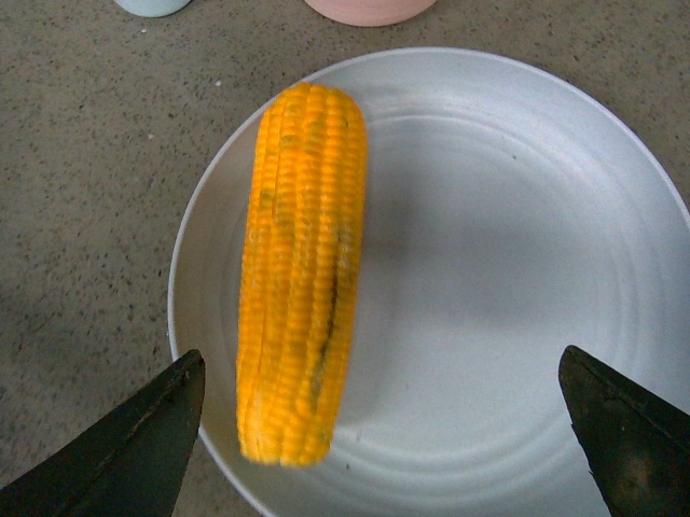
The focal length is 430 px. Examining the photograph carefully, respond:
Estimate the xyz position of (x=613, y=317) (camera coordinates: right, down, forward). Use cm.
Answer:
(11.9, 2.4, 18.8)

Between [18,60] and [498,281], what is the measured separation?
0.951 ft

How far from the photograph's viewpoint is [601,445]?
0.087 metres

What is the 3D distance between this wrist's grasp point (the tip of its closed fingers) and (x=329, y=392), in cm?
6.6

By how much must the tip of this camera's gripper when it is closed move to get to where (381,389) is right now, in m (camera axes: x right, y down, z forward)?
(0.008, 0.033, 0.088)

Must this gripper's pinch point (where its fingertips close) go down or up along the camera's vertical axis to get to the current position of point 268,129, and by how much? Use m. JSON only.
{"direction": "up", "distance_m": 0.077}

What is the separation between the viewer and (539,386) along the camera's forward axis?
186 mm

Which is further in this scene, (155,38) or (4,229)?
(155,38)

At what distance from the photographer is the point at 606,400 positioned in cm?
8.4

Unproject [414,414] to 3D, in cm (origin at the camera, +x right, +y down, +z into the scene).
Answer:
(3.0, 6.6, 18.6)

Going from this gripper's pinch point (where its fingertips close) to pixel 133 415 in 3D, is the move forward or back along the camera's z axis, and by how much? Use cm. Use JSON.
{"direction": "back", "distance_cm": 2.5}

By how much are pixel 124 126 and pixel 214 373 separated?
5.73 inches

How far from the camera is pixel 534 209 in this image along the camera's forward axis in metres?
0.202

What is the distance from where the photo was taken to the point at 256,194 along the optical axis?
0.173 m

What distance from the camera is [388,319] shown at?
0.195 metres

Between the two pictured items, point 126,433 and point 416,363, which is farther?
point 416,363

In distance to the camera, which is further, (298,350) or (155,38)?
(155,38)

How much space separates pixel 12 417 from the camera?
0.658 ft

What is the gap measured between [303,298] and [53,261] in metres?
0.146

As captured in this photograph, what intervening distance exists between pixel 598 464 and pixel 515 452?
4.04 inches

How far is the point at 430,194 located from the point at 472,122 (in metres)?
0.041

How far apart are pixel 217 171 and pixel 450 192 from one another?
10.9cm

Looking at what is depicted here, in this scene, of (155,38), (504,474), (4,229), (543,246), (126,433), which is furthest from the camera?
(155,38)

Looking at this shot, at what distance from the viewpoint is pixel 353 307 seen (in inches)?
6.73

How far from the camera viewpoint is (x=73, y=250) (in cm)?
21.7

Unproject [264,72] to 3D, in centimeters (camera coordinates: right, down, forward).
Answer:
(-4.4, -10.4, 23.3)

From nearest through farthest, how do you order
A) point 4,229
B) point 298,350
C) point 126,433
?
1. point 126,433
2. point 298,350
3. point 4,229
